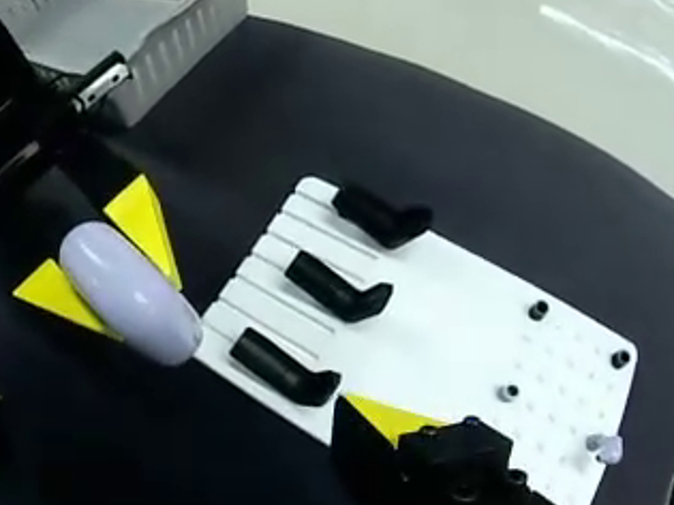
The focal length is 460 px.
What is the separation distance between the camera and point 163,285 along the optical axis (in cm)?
12.3

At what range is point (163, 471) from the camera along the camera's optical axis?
23.7cm

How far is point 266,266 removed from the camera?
30.5cm

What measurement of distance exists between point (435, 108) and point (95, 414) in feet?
1.212

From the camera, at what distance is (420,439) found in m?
0.081

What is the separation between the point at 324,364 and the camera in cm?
27.4

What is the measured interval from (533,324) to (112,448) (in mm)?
288

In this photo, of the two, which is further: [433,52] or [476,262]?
[433,52]

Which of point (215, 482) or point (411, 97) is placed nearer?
point (215, 482)

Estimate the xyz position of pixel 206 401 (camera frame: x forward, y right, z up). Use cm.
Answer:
(26.2, -7.7, -9.3)

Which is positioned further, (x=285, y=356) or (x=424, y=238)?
(x=424, y=238)

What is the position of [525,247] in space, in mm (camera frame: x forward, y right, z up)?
(326, 146, 3)

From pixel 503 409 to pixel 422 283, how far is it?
0.100 m

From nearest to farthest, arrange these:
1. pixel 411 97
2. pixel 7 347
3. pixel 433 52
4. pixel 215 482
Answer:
pixel 215 482, pixel 7 347, pixel 411 97, pixel 433 52

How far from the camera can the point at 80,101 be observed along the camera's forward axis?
6.63 inches

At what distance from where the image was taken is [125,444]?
24.2 centimetres

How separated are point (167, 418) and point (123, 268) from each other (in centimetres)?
17.4

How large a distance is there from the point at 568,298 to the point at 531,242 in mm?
51

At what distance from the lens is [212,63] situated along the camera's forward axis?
42.3cm

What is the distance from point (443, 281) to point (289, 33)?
314 millimetres

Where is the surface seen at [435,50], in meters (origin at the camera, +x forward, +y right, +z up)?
(1.671, 0.444, 0.781)

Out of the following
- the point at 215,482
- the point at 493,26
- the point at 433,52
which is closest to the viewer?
the point at 215,482

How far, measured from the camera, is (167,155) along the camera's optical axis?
0.359 metres
